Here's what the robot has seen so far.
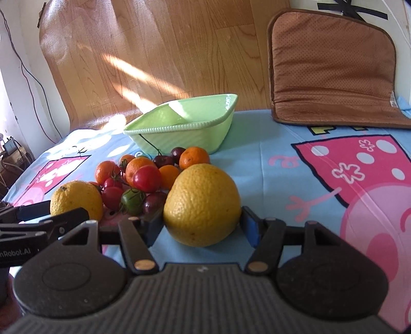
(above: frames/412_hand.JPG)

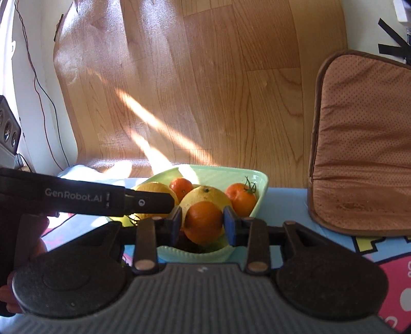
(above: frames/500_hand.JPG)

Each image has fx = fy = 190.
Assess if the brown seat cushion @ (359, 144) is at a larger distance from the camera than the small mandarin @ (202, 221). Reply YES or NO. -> YES.
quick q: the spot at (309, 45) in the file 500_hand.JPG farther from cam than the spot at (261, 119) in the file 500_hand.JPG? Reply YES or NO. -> NO.
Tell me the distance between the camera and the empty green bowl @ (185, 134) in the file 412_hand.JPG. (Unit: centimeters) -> 25.2cm.
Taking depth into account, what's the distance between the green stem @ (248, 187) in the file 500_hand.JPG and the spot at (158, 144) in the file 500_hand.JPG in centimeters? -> 26.3cm.
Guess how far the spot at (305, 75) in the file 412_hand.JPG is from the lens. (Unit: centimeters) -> 35.5cm.
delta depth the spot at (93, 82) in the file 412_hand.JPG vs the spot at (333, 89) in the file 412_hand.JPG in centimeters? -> 14.5cm.
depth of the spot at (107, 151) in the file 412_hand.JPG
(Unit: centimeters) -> 37.9cm.
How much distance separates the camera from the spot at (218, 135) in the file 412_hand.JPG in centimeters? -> 26.6cm.
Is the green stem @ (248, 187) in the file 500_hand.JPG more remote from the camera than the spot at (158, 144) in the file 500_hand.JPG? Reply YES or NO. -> NO.
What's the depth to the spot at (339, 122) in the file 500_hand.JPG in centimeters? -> 24.5cm.
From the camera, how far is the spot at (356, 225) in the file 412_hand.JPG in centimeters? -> 12.3cm.
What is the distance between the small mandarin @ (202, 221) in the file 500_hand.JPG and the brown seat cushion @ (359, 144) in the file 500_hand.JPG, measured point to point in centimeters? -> 30.0cm.
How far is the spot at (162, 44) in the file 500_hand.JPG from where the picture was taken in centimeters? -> 30.7cm.
